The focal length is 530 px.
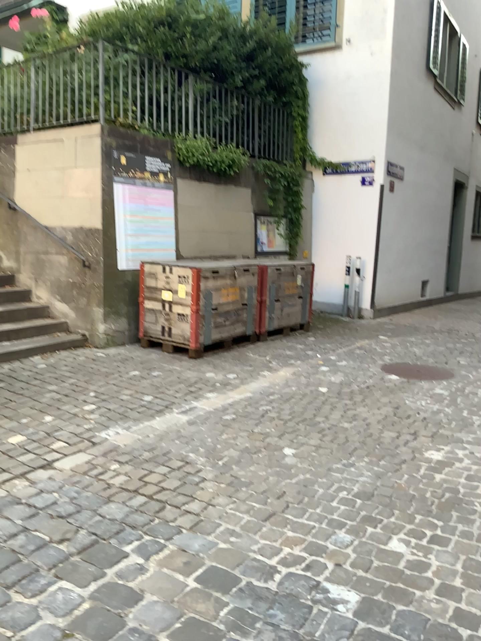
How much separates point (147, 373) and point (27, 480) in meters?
2.07

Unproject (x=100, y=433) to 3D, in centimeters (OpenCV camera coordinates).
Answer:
(-88, 76, 337)

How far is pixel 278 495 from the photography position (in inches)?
102

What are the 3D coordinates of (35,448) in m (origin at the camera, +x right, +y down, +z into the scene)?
(-1.20, 0.79, 3.12)

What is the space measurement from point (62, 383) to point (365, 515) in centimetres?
277

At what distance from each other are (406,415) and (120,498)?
2.12 m

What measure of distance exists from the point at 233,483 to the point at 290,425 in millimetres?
929

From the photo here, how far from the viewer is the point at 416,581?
192 cm

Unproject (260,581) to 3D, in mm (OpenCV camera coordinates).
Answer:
(77, 977, 1945)

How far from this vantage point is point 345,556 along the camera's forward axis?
2084 millimetres

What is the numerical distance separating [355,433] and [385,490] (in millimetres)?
795

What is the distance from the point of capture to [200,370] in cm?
497

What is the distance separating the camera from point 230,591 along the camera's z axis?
74.5 inches

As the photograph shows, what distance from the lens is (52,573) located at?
1990mm

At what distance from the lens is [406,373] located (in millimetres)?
4883

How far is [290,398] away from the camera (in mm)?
4164

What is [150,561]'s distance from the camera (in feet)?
6.77
